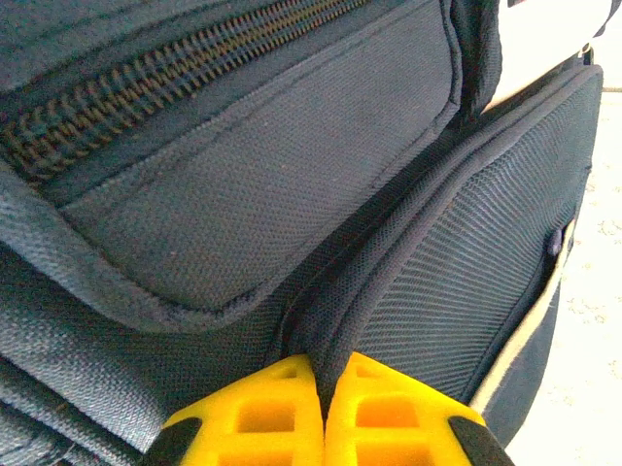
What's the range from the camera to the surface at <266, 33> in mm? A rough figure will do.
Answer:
67
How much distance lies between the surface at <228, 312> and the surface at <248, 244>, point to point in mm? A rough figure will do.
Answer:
13
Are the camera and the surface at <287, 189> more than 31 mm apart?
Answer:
Yes
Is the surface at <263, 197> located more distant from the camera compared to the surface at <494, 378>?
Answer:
No
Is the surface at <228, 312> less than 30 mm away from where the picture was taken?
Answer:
No
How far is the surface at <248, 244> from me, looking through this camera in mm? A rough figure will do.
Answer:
70
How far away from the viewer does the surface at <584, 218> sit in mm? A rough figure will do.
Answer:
519
